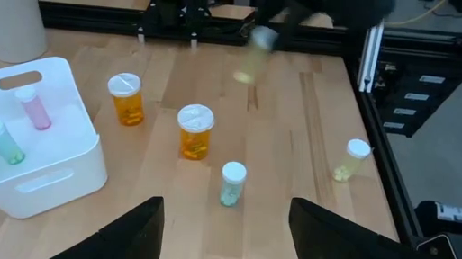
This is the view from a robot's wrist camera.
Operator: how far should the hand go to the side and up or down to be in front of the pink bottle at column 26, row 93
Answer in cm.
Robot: left by 24.2 cm, up by 1.3 cm
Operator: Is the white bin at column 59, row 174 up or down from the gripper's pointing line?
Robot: down
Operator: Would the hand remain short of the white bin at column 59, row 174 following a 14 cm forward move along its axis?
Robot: yes
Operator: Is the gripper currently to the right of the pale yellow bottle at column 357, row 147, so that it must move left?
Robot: no
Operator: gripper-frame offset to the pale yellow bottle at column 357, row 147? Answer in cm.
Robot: right by 18.2 cm, down by 4.6 cm, forward by 24.4 cm
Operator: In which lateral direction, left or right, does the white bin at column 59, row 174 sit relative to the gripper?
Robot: left
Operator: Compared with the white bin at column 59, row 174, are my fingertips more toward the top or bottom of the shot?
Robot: bottom
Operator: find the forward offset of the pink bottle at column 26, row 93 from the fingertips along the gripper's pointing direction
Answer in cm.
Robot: approximately 29.6 cm
